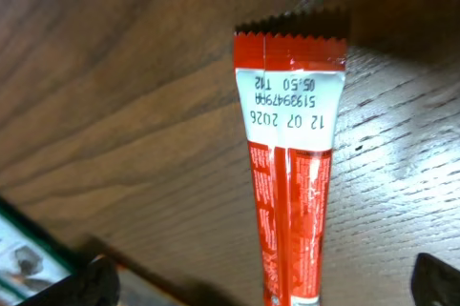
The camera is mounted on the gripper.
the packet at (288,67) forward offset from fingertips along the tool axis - 2.1 cm.
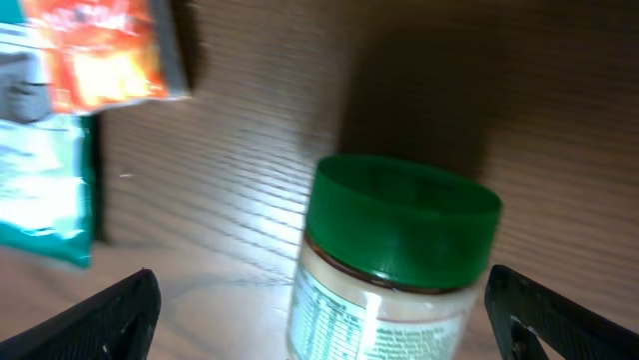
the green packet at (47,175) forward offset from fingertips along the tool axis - 8.3 cm.
